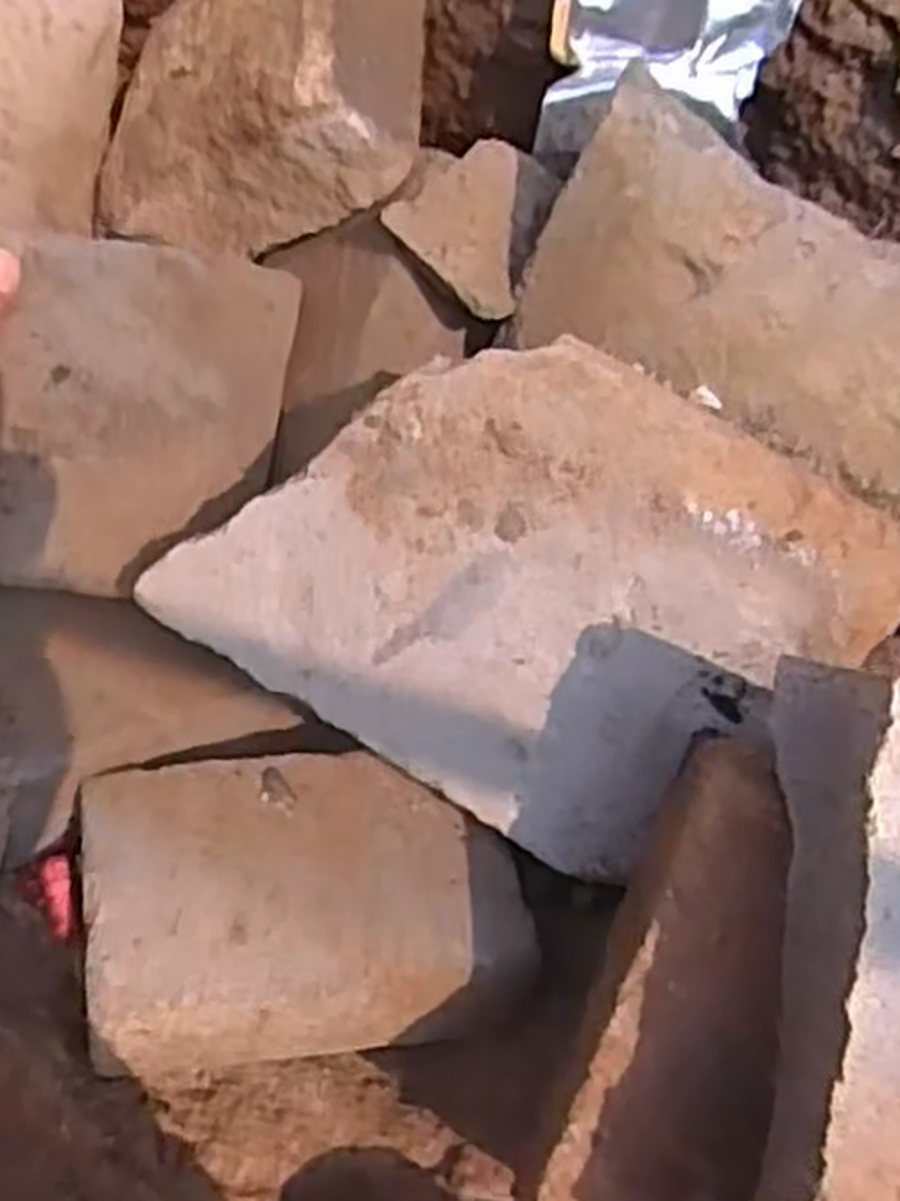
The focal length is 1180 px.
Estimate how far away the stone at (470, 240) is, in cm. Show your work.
Edges: (399, 196), (513, 313)
Actual size ≈ 7.5 cm
Size in the image = √((513 − 399)² + (313 − 196)²) = 163 px
Distance = focal length × actual size ÷ size in the image = 1180 × 7.5 ÷ 163 = 54.3 cm
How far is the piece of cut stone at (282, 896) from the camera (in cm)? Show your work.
Edges: (83, 919), (534, 922)
Actual size ≈ 21.6 cm
Size in the image = √((534 − 83)² + (922 − 919)²) = 451 px
Distance = focal length × actual size ÷ size in the image = 1180 × 21.6 ÷ 451 = 56.5 cm
